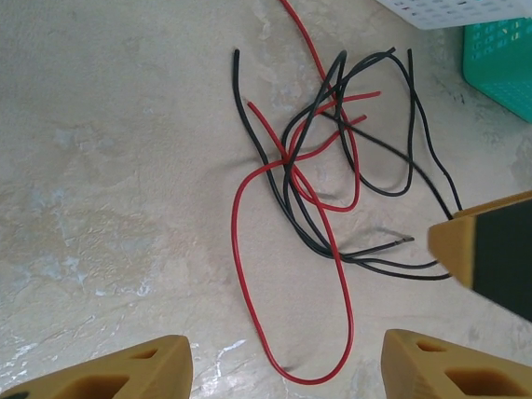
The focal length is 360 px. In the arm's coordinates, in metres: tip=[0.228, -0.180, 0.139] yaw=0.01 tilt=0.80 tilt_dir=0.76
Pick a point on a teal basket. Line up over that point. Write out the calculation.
Teal basket: at (527, 67)
Spot straight below the gripper: (142, 289)
Offset right in the image ≈ 0.305 m
Offset up in the image ≈ 0.178 m
Image right, in the arm's axes = (cos(yaw), sin(yaw)) = (cos(0.01), sin(0.01)) = (1.000, 0.010)
Image up, in the arm's axes = (-sin(yaw), cos(yaw)) = (-0.010, 1.000)
Move = offset right * image right + offset up * image up = 0.305 * (1.000, 0.010) + 0.178 * (-0.010, 1.000) = (0.303, 0.181) m
Target = tip + move = (0.228, -0.180) + (0.303, 0.181) = (0.531, 0.001) m
Length of the move = sqrt(0.303^2 + 0.181^2) = 0.353 m
Already lined up (within 0.02 m)? 0.353 >= 0.02, so no
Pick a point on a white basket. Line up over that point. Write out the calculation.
White basket: at (428, 11)
Spot straight below the gripper: (142, 289)
Offset right in the image ≈ 0.206 m
Offset up in the image ≈ 0.210 m
Image right, in the arm's axes = (cos(yaw), sin(yaw)) = (cos(0.01), sin(0.01)) = (1.000, 0.010)
Image up, in the arm's axes = (-sin(yaw), cos(yaw)) = (-0.010, 1.000)
Move = offset right * image right + offset up * image up = 0.206 * (1.000, 0.010) + 0.210 * (-0.010, 1.000) = (0.204, 0.212) m
Target = tip + move = (0.228, -0.180) + (0.204, 0.212) = (0.432, 0.032) m
Length of the move = sqrt(0.204^2 + 0.212^2) = 0.294 m
Already lined up (within 0.02 m)? 0.294 >= 0.02, so no
